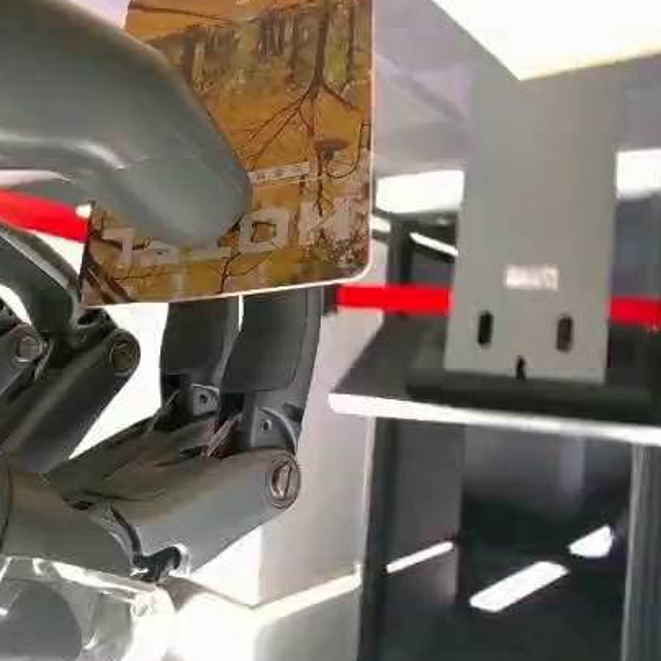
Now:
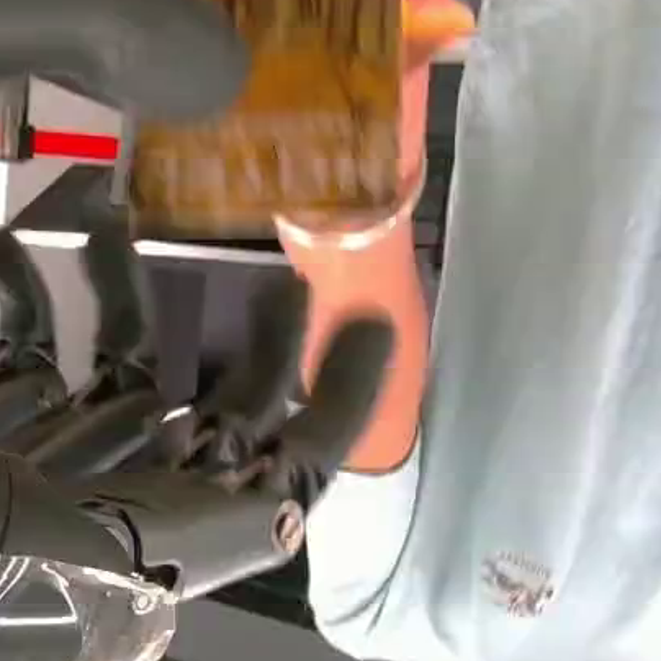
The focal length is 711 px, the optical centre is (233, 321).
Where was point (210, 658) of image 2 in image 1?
out of view
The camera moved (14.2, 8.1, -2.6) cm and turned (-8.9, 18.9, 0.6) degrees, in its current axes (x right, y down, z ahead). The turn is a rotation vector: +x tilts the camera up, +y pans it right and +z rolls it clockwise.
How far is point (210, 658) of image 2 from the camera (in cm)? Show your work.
In image 1: out of view, so can't triangulate
Depth by eye ~ 349.6 cm
